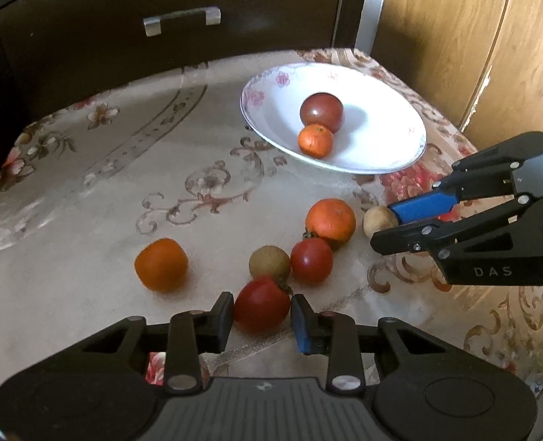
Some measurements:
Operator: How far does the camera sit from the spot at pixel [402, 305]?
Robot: 17.6cm.
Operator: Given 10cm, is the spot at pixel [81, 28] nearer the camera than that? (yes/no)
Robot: No.
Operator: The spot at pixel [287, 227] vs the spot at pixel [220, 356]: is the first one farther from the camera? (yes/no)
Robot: Yes.
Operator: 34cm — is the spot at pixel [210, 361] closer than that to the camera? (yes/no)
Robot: Yes.
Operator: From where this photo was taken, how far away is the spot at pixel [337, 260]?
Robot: 19.3cm.
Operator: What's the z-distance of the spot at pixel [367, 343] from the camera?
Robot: 9.3cm.
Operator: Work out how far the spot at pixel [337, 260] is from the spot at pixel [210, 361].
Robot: 10.9cm.
